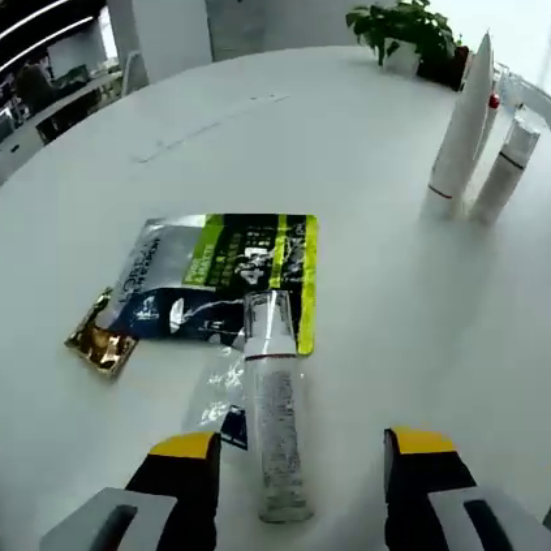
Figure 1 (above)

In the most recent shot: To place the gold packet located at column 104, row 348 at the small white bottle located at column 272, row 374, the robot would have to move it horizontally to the right in the image.
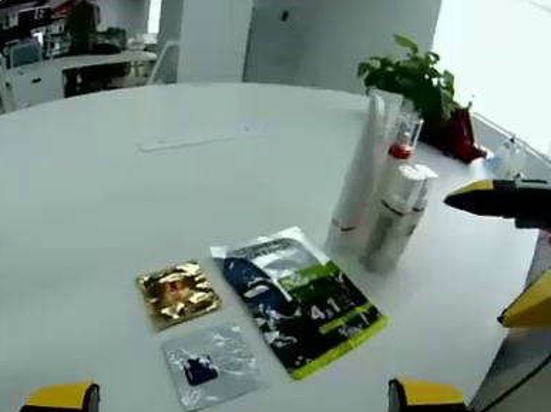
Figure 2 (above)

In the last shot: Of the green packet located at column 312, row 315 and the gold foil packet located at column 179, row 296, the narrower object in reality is the gold foil packet.
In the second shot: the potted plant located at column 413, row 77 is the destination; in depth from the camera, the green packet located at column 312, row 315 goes farther
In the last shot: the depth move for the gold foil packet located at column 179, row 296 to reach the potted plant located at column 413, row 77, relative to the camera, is farther
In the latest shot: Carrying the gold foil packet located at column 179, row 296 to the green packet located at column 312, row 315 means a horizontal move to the right in the frame.
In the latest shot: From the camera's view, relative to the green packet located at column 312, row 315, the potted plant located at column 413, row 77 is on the right.
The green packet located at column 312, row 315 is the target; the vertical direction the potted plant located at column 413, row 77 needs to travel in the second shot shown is down.
